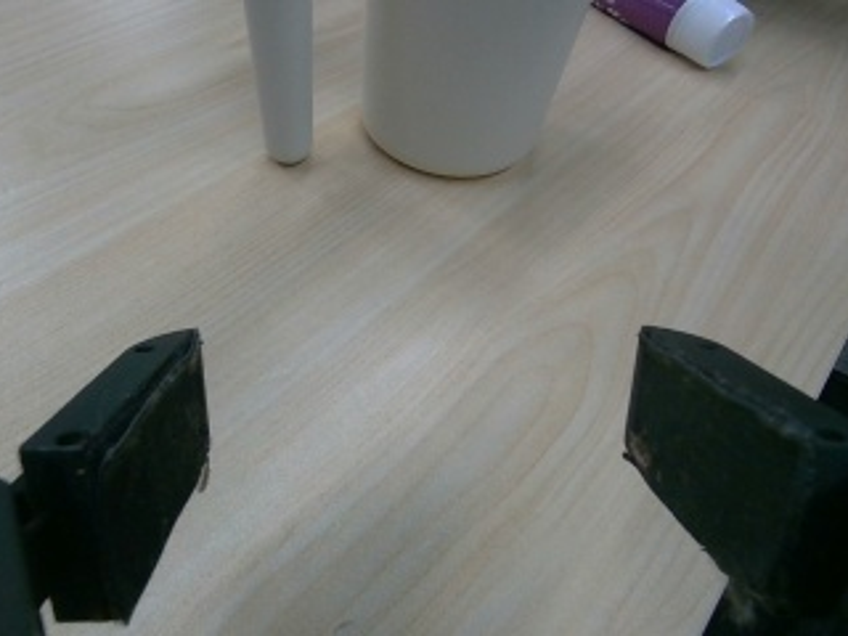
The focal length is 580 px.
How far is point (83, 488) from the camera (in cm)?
6.2
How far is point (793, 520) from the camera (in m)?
0.064
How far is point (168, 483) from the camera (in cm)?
8.1
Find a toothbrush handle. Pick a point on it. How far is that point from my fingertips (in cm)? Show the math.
Where the fingertips would meet: at (426, 351), depth ~ 11.2 cm
Toothbrush handle: at (290, 91), depth ~ 18.5 cm
Forward = object depth - fingertip depth = 18.5 - 11.2 = 7.3 cm
Right of the fingertips ~ -3.7 cm
Down from the fingertips ~ -7.9 cm
Distance = sqrt(forward**2 + right**2 + down**2) = sqrt(7.3**2 + (-3.7)**2 + (-7.9)**2) = 11.4 cm
